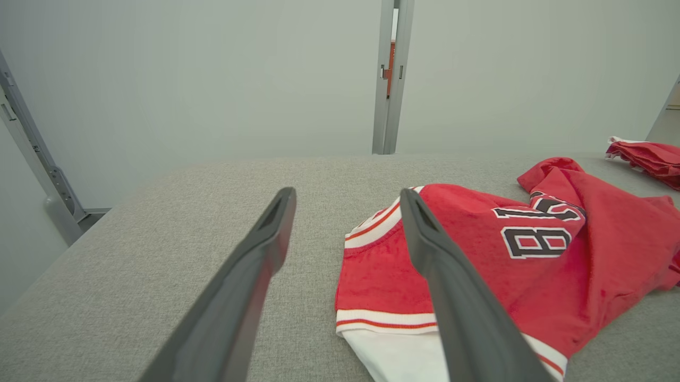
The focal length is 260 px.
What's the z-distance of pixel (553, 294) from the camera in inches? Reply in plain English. About 7.9 inches.
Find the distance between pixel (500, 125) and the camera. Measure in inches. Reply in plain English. Close to 32.2 inches.
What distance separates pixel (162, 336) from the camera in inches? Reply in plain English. It's roughly 7.9 inches from the lens.
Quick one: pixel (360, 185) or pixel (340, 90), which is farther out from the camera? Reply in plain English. Pixel (340, 90) is more distant.
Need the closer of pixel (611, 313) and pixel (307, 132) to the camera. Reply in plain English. The nearer one is pixel (611, 313).
